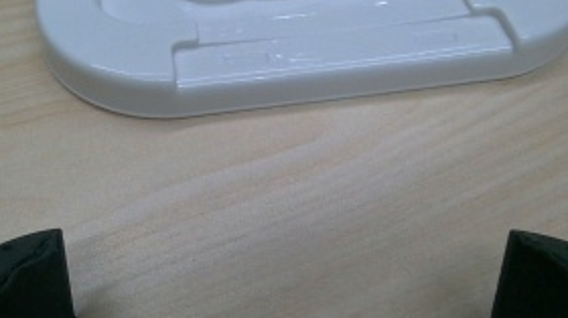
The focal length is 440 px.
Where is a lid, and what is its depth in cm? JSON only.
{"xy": [299, 37], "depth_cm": 12.1}
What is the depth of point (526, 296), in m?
0.078
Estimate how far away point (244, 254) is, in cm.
10.4
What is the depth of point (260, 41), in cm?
12.1
